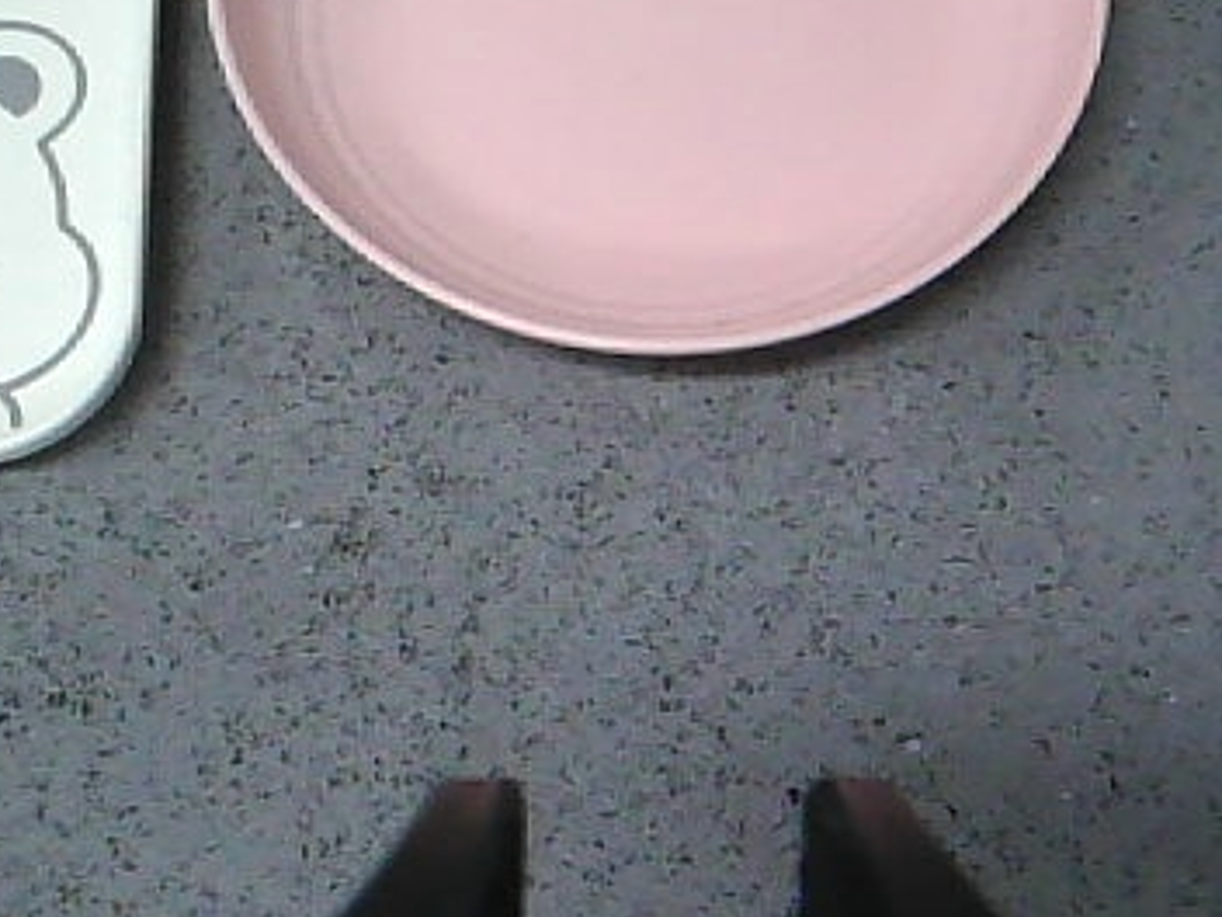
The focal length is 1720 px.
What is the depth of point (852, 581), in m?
0.358
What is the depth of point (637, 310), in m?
0.364
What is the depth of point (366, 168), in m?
0.376
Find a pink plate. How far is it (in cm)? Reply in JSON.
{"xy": [664, 26], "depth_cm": 39.8}
